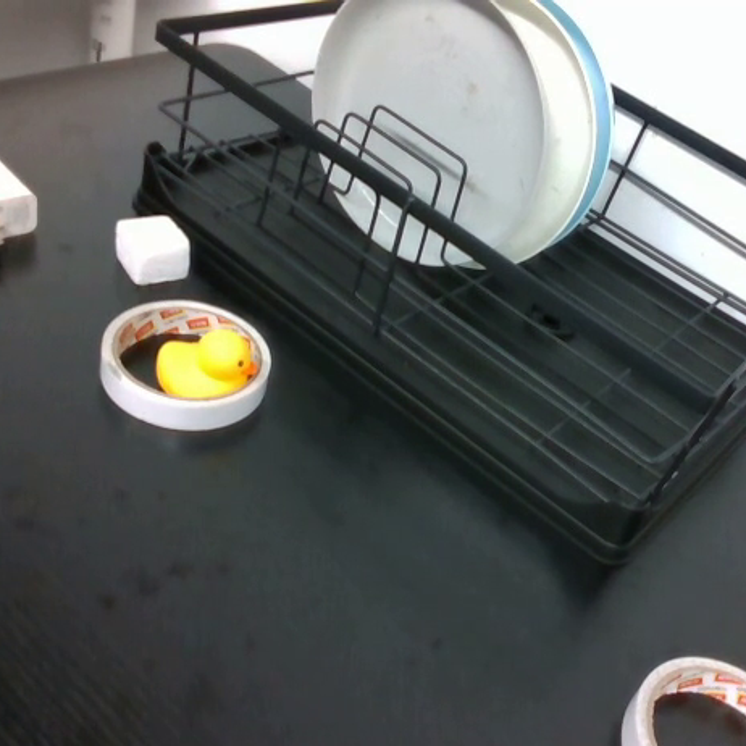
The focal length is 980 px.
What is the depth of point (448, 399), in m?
0.598
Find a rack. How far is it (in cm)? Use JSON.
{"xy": [590, 372], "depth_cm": 67.5}
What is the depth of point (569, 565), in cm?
54.6
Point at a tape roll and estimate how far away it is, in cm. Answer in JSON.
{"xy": [146, 322], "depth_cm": 57.0}
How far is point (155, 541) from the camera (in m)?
0.473
